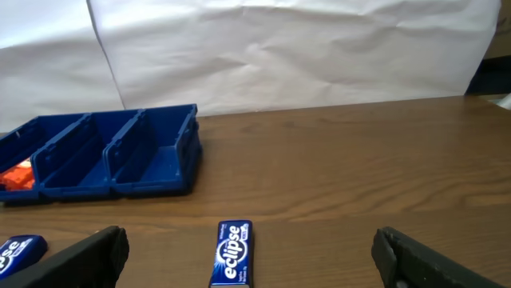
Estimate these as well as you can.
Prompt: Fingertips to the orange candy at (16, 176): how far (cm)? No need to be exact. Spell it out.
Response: Forty-four centimetres.

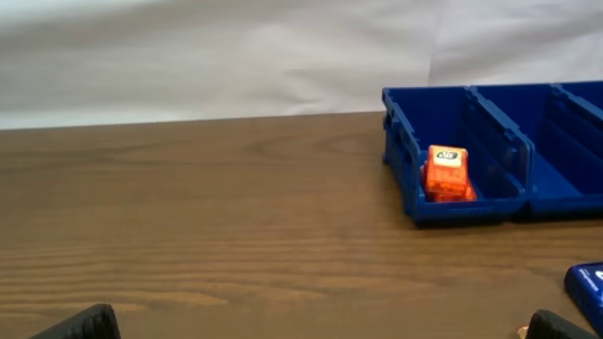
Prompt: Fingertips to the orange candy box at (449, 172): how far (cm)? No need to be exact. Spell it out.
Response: Thirty-two centimetres.

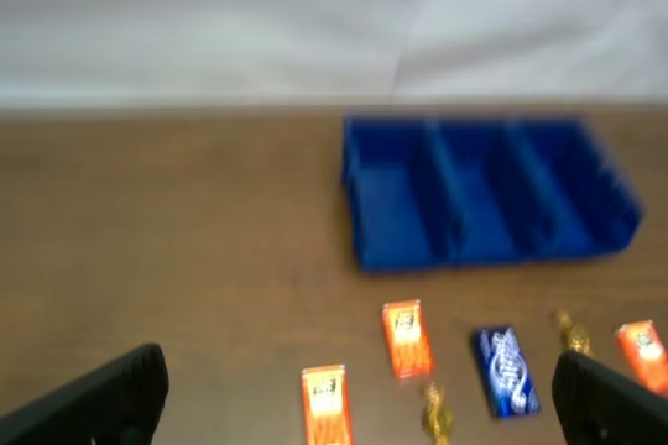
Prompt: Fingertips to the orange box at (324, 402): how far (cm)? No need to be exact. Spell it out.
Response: Twenty-seven centimetres.

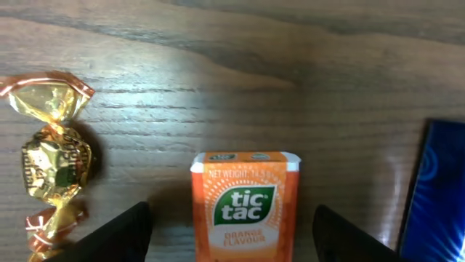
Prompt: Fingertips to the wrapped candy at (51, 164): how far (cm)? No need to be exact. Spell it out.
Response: Seven centimetres.

